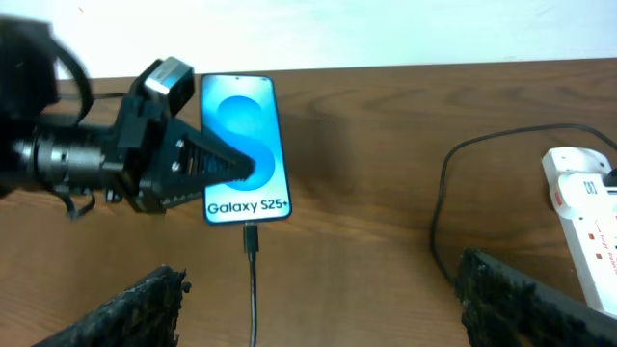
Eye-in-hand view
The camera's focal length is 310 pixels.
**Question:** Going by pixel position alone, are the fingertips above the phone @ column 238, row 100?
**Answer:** no

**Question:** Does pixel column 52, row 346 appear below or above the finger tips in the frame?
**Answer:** below

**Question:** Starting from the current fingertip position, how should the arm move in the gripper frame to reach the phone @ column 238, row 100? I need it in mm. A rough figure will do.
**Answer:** left by 67, up by 7 and forward by 236

